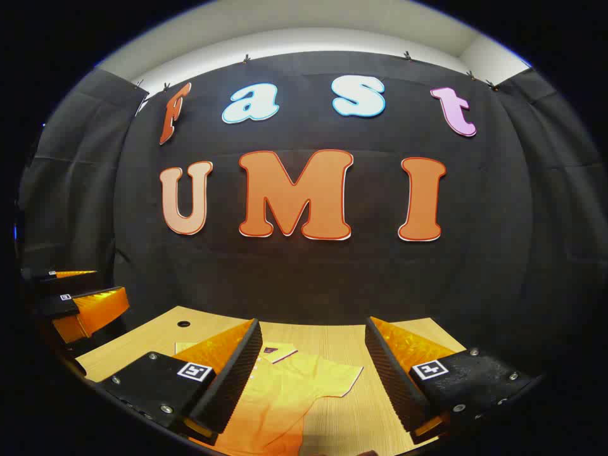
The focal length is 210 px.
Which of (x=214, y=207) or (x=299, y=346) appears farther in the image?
(x=214, y=207)

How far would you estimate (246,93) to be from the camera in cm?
59.7

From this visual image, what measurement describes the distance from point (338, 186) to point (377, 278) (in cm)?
35.0

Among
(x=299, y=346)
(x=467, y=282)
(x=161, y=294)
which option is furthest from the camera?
(x=161, y=294)

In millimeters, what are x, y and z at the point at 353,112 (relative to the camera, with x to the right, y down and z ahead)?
(160, -433, 556)

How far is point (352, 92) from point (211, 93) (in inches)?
22.44

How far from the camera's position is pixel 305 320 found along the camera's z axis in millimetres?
658

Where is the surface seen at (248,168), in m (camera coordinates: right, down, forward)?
(-0.176, -0.216, 0.605)

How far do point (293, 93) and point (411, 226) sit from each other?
0.653m

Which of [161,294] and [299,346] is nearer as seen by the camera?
[299,346]

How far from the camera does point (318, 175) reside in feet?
1.902

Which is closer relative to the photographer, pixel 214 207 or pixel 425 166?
pixel 425 166

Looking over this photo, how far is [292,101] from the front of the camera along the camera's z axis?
57.8 cm

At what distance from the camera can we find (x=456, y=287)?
57.3 centimetres

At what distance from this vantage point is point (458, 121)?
0.483 metres

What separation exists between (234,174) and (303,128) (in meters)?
0.278

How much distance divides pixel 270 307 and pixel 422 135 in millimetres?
852

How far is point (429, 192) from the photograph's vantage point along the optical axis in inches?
21.39

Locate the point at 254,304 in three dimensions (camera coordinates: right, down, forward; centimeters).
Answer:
(-18.1, 31.0, 67.1)

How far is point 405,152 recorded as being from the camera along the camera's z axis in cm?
54.3

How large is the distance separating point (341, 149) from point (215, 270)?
62.6 cm

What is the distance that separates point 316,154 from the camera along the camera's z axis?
57.5 centimetres

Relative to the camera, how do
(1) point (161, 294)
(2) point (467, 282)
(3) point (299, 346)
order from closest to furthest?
(3) point (299, 346) → (2) point (467, 282) → (1) point (161, 294)
